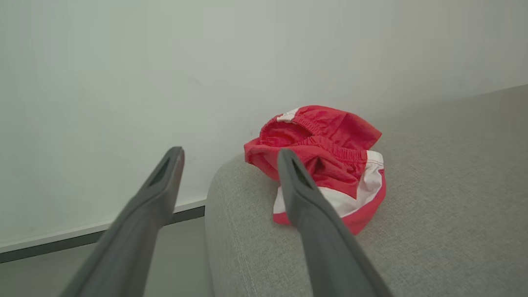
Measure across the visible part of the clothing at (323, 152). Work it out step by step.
Real size ≈ 14.7 cm
Opposite edges: (272, 118), (384, 194)
Size in the image = √((384 − 272)² + (194 − 118)²) = 135 px
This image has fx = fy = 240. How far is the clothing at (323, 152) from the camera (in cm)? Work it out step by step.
Depth = focal length × real size ÷ size in the image = 240 × 14.7 ÷ 135 = 26.1 cm
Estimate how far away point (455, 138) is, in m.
0.315
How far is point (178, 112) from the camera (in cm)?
62.2
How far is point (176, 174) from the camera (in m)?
0.094
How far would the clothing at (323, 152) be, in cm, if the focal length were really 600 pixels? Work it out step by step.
Depth = focal length × real size ÷ size in the image = 600 × 14.7 ÷ 135 = 65.3 cm
